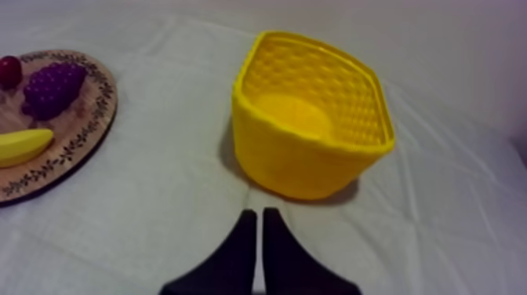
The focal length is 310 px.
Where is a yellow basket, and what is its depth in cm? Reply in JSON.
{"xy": [339, 143], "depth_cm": 27.5}
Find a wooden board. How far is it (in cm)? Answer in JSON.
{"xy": [79, 126], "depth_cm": 32.3}
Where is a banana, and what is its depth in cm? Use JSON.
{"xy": [23, 143], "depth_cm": 25.7}
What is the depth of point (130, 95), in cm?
39.5
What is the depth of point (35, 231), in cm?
22.9
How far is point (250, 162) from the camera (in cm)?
32.6
